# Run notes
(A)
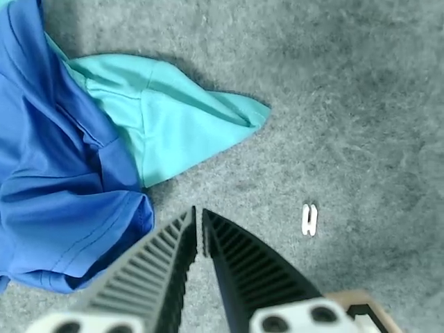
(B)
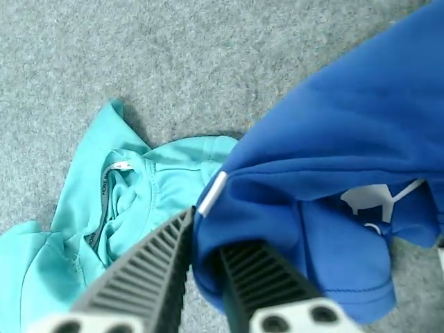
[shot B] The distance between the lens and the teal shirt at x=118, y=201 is 27.1 cm.
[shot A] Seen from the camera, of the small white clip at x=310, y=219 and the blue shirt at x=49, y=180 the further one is the small white clip.
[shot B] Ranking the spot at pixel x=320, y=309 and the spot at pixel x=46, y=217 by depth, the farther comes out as the spot at pixel x=46, y=217.
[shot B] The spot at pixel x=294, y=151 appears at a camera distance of 12.2 cm.
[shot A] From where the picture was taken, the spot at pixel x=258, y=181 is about 23.4 cm away.
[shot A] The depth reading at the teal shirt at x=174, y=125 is 21.0 cm.
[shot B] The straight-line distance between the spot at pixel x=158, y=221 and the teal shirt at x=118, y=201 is 4.6 cm.
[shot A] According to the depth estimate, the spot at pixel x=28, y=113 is 19.3 cm from the camera.
